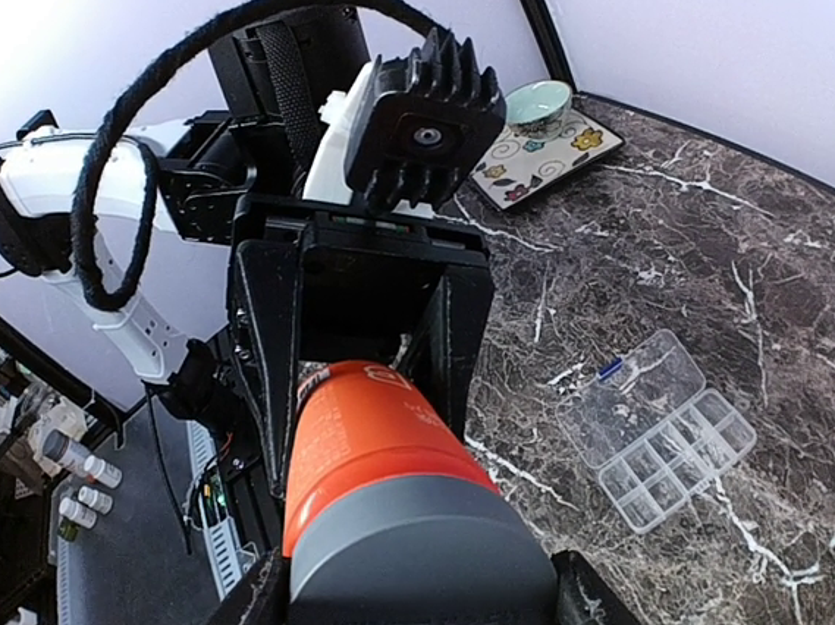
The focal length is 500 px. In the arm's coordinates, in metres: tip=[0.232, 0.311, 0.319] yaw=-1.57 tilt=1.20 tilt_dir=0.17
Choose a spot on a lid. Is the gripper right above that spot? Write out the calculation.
Lid: at (646, 385)
Going straight down, the gripper lands at: (421, 579)
Offset right in the picture ≈ 0.087 m
Offset up in the picture ≈ 0.217 m
Picture right, in the arm's axes = (cos(yaw), sin(yaw)) = (cos(-1.57), sin(-1.57)) = (0.001, -1.000)
Picture up, in the arm's axes = (-sin(yaw), cos(yaw)) = (1.000, 0.001)
Move = offset right * picture right + offset up * picture up = 0.087 * (0.001, -1.000) + 0.217 * (1.000, 0.001) = (0.217, -0.087) m
Target = tip + move = (0.232, 0.311) + (0.217, -0.087) = (0.449, 0.224) m
Distance to move = sqrt(0.217^2 + (-0.087)^2) = 0.234 m
Lined up (within 0.02 m)? 0.234 >= 0.02, so no
